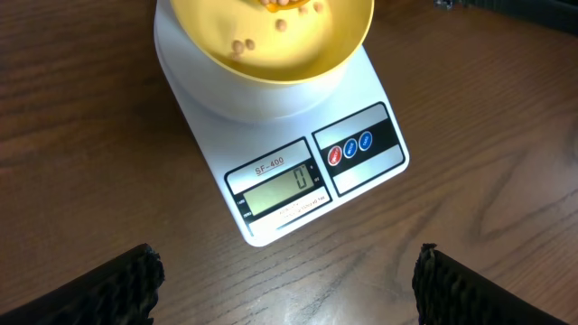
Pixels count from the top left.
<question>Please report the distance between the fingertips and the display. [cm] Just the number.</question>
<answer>13.1</answer>
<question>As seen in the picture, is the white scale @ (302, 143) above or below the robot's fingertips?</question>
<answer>above</answer>
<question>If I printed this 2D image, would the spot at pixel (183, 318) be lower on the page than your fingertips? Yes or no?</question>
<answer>yes</answer>
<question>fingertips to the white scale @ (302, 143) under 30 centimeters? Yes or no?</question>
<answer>yes</answer>
